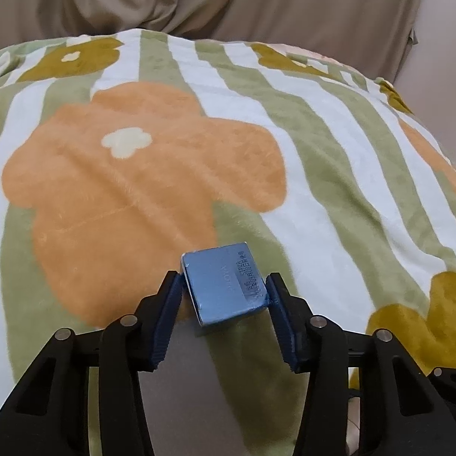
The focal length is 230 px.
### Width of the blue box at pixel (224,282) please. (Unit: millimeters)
Maybe 35 millimeters.

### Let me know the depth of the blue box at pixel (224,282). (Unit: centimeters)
10.6 centimeters.

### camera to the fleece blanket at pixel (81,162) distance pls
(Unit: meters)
It's about 0.156 meters away.

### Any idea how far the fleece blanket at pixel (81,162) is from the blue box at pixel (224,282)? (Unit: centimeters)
Roughly 14.6 centimeters in a straight line.

